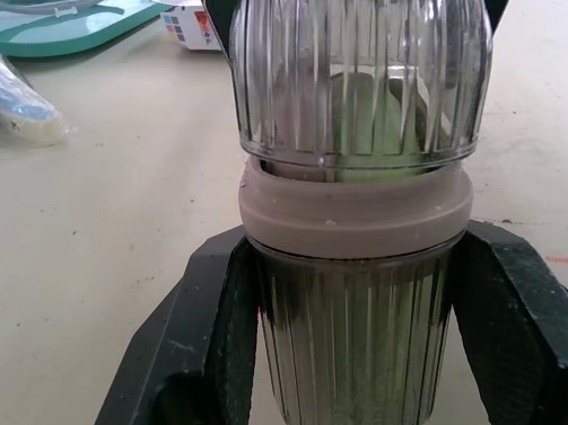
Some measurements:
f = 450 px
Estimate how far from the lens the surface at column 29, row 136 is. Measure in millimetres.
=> about 249 millimetres
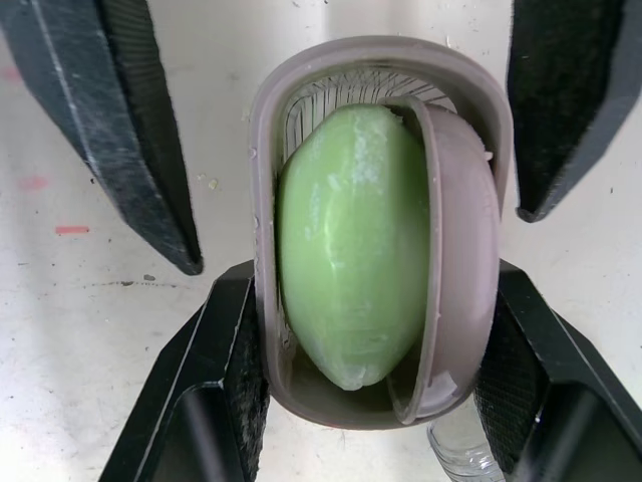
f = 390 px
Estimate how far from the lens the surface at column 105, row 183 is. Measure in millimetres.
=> about 63 millimetres
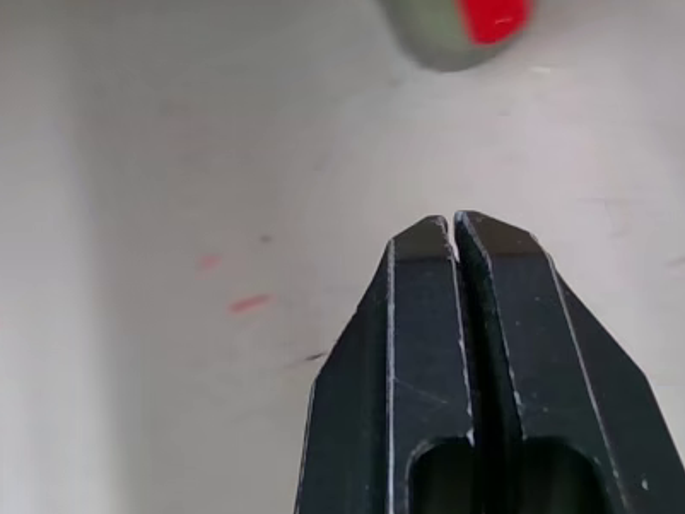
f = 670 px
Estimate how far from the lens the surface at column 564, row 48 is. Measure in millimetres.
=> about 198 millimetres
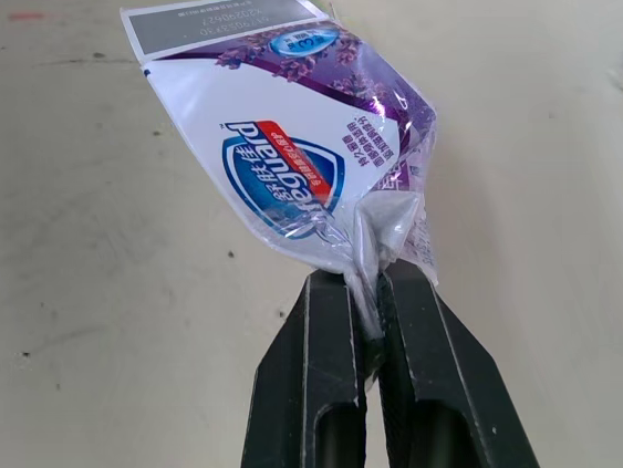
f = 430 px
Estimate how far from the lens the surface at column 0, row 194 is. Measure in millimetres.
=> about 162 millimetres
